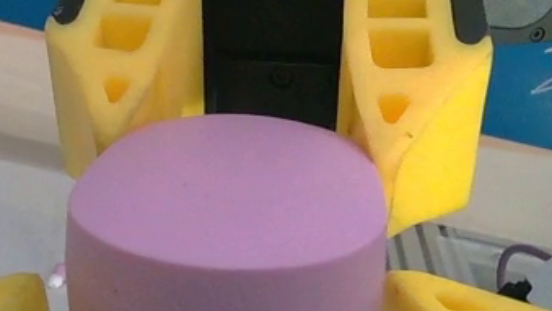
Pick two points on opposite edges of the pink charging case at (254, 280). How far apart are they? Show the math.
Physical size: about 3.5 cm
Edge pixels: (67, 280), (381, 280)
Size in pixels = 381 - 67 = 314 px
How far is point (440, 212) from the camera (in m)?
0.113
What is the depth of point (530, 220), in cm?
72.8
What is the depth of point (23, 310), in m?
0.082
